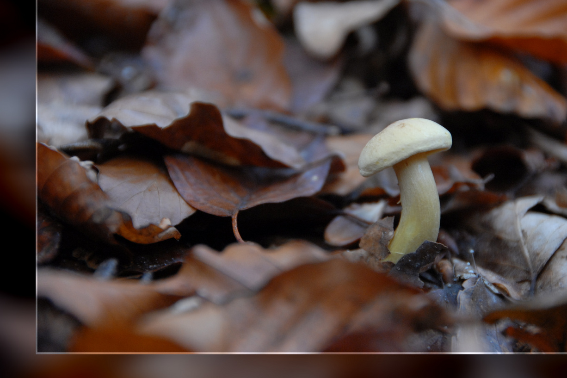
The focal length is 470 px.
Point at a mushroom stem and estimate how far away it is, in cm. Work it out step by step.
Pixel: (415, 206)
Edge pixels: (409, 252), (421, 154)
Size in the image = √((421 − 409)² + (252 − 154)²) = 99 px
Actual size ≈ 3.6 cm
Distance from the camera = focal length × actual size / size in the image = 470 × 3.6 / 99 = 17.1 cm
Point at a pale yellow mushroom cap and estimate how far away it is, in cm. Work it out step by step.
Pixel: (402, 144)
Edge pixels: (359, 160), (444, 128)
Size in the image = √((444 − 359)² + (160 − 128)²) = 91 px
Actual size ≈ 3.0 cm
Distance from the camera = focal length × actual size / size in the image = 470 × 3.0 / 91 = 15.5 cm
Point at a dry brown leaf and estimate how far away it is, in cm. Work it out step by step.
Pixel: (300, 311)
Edge pixels: (141, 331), (424, 296)
Size in the image = √((424 − 141)² + (331 − 296)²) = 285 px
Actual size ≈ 8.9 cm
Distance from the camera = focal length × actual size / size in the image = 470 × 8.9 / 285 = 14.7 cm
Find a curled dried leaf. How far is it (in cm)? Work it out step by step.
Pixel: (194, 128)
Edge pixels: (105, 108), (301, 158)
Size in the image = √((301 − 105)² + (158 − 108)²) = 202 px
Actual size ≈ 8.0 cm
Distance from the camera = focal length × actual size / size in the image = 470 × 8.0 / 202 = 18.6 cm
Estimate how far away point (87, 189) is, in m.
0.157
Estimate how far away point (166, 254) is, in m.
0.162
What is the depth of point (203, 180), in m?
0.181
